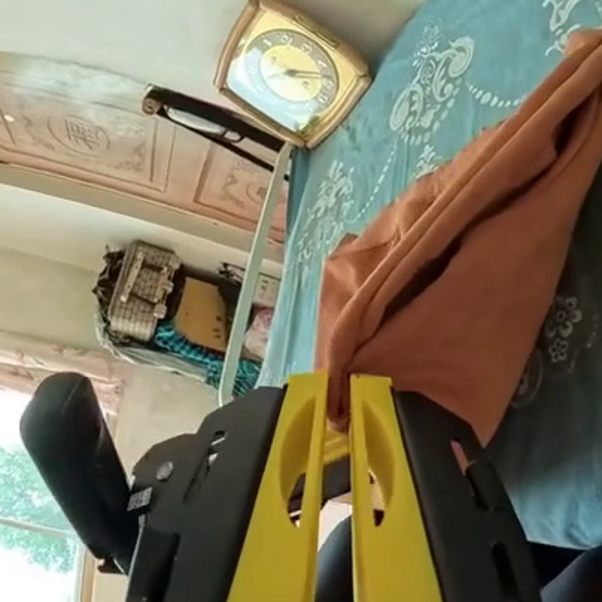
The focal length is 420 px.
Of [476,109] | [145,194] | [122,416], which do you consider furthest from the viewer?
[122,416]

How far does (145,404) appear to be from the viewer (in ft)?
11.389

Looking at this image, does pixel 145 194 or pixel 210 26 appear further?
pixel 145 194

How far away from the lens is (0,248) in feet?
10.795

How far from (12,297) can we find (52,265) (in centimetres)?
45.2

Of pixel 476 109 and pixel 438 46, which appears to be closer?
pixel 476 109

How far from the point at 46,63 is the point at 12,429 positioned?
3.078m

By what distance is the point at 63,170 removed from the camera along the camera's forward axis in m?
2.358

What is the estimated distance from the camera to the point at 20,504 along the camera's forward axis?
3.068 m

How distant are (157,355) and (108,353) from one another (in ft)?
2.428

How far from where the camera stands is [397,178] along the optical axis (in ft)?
2.687

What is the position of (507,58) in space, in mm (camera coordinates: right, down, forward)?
(314, -404, 574)

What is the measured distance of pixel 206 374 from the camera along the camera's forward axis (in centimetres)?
314.4

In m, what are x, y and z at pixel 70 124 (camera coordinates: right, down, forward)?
(-1.161, -0.935, 1.906)

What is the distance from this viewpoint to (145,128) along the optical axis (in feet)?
6.226

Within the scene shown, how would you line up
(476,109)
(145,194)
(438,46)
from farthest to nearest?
(145,194) > (438,46) > (476,109)

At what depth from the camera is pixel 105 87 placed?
162.3 cm

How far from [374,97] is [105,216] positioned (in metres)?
2.165

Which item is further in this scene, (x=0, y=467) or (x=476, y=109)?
(x=0, y=467)

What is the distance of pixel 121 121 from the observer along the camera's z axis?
73.35 inches

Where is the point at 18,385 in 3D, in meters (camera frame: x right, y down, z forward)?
(-2.427, 0.599, 3.087)

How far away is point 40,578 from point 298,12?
4.550 m

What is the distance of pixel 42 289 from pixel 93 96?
7.493ft
